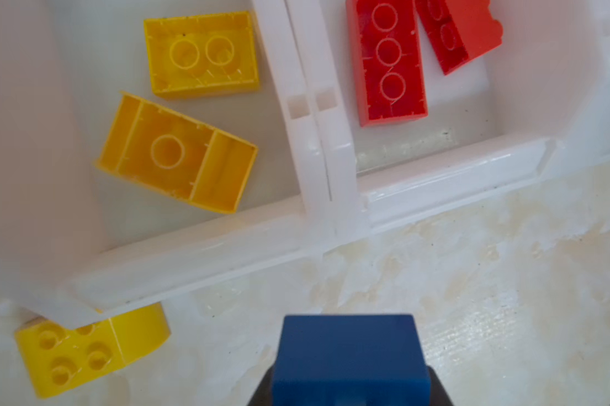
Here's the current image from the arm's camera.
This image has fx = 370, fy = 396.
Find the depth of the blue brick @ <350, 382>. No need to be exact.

Roughly 76 millimetres from the viewpoint.

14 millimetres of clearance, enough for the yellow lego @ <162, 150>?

no

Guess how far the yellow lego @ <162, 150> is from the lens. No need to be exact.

Approximately 154 millimetres.

